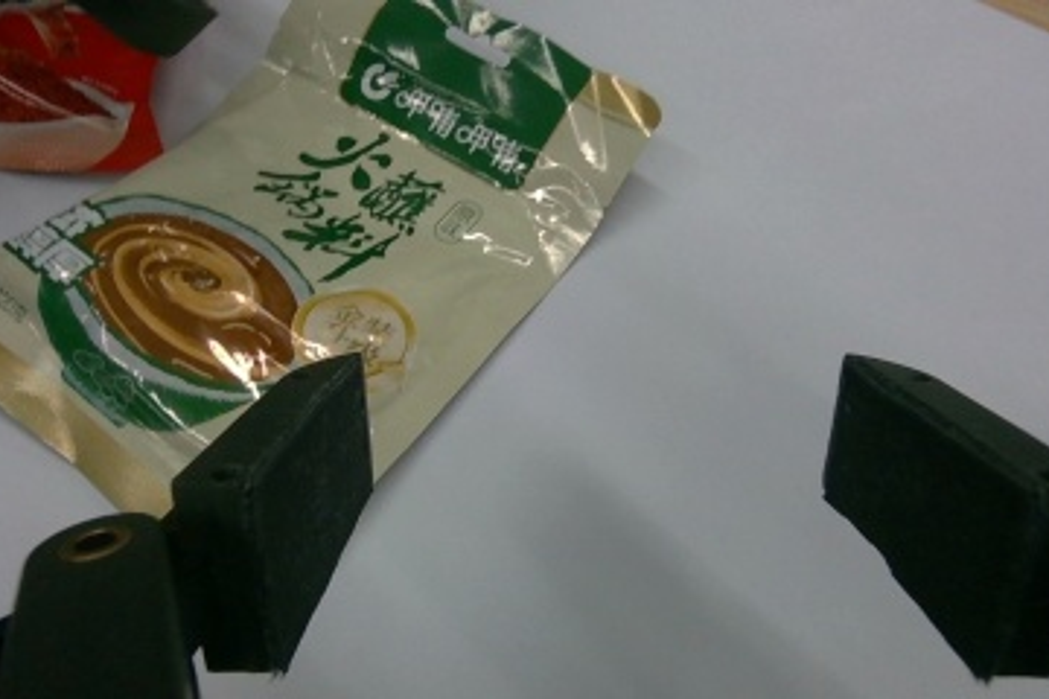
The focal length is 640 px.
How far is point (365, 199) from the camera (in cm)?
18.6
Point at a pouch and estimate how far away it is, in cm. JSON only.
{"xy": [289, 249], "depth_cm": 16.5}
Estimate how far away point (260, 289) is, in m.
0.15
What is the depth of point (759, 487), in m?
0.15
